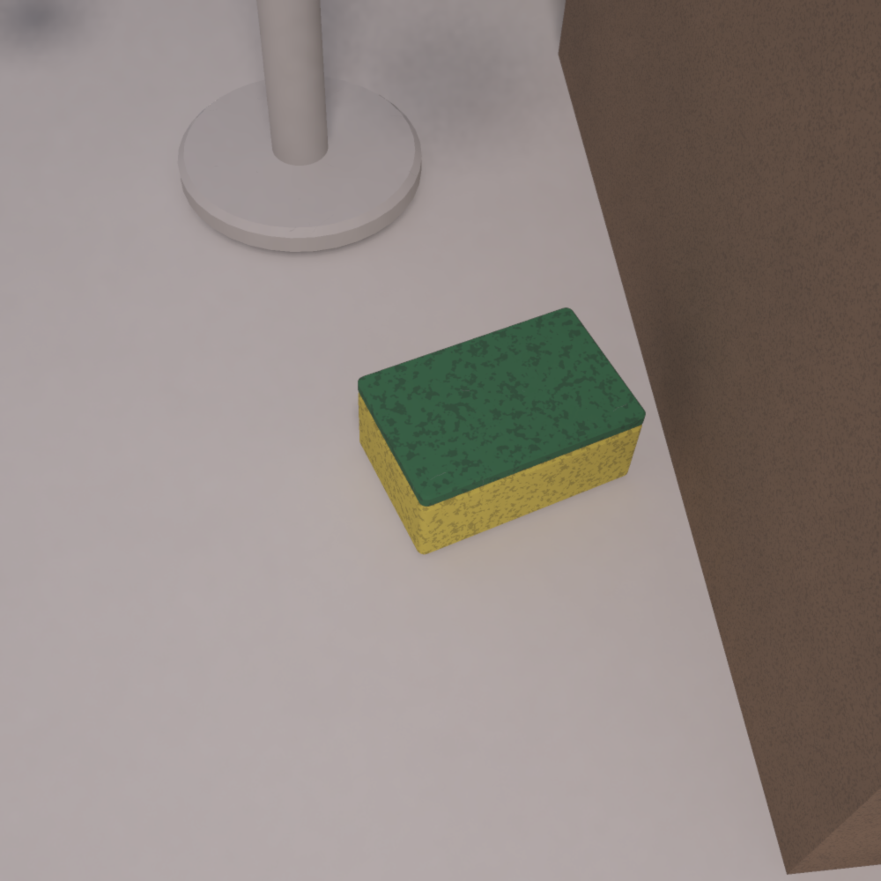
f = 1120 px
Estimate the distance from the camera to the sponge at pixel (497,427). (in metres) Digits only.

0.378

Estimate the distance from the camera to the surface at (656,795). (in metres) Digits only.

0.345

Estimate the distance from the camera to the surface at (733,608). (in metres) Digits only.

0.363

